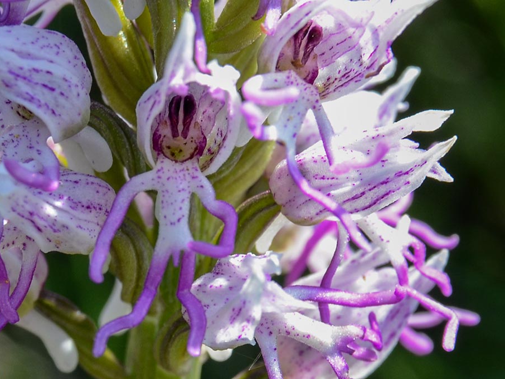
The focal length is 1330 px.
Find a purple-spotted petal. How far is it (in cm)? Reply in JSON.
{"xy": [363, 179], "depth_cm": 10.9}
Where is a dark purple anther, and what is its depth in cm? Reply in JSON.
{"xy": [305, 43], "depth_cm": 11.1}
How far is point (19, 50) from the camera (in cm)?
10.7
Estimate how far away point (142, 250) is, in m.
0.115
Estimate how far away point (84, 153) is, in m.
0.118
